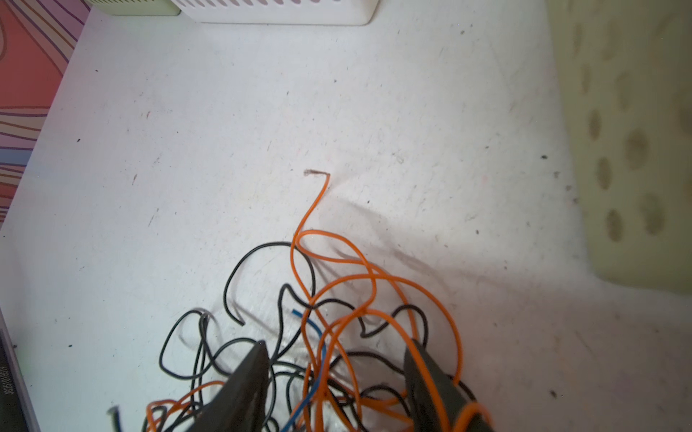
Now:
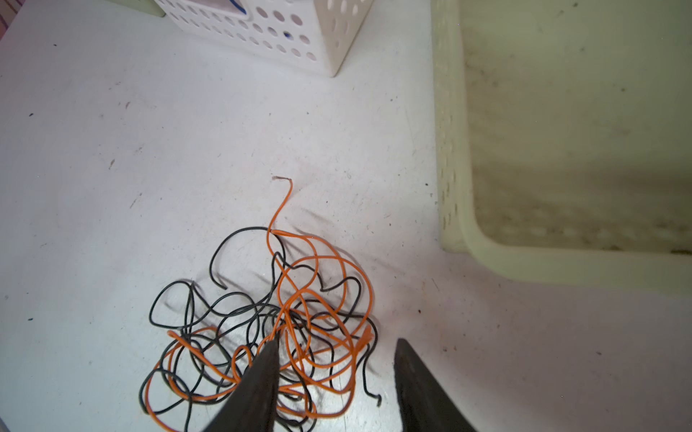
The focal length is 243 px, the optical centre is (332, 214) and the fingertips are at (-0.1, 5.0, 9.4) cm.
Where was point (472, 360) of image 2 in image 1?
out of view
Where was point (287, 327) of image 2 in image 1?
[321, 399]
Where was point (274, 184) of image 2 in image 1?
[295, 184]
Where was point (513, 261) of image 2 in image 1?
out of view
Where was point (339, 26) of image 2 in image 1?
out of view
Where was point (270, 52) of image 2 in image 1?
[282, 10]
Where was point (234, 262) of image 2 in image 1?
[251, 290]
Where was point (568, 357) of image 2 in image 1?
out of view
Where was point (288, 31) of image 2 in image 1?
out of view
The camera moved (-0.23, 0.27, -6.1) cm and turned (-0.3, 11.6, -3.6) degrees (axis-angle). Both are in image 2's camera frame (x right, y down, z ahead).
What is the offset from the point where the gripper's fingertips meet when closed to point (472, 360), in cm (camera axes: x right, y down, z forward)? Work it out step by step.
Match in image 1: out of view, so can't triangulate
Depth ≈ 14.8 cm
Right of the camera ≈ 8.6 cm
Down from the camera ≈ 8.4 cm
Offset = (right, down, depth) - fingertips = (8.6, 8.4, 14.8) - (-0.1, 5.0, 9.4) = (8.7, 3.4, 5.4) cm
Would closing now pinch that exact spot? no
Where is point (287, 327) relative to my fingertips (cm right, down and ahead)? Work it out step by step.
Match in image 1: (321, 399)
Lens distortion: small
Without the rotation = (321, 399) rotated by (0.3, -11.6, 3.6) degrees = (259, 401)
Parallax in y = 401 - 327 = 74 px
Pixels from centre = 401 - 214 = 187 px
Depth = (focal length · move down - pixels from centre · move ahead) / parallax = (243 · 0.27 - 187 · (-6.1)) / 74 = (65.61 - (-1140.7)) / 74 = 1206.31 / 74 = 16.3 cm
Right of the camera ≈ -3.1 cm
Down from the camera ≈ 7.1 cm
Offset = (right, down, depth) - fingertips = (-3.1, 7.1, 16.3) - (-0.1, 5.0, 9.4) = (-3.0, 2.1, 6.9) cm
Would closing now pinch that exact spot? no
